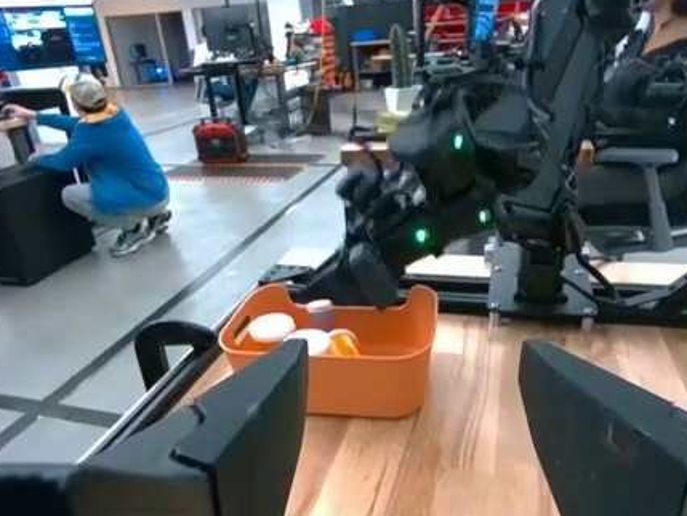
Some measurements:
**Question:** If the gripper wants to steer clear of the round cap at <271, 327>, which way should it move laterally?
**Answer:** Right.

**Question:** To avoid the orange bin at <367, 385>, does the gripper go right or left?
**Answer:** Right.

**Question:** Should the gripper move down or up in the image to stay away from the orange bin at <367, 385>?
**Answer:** Up.

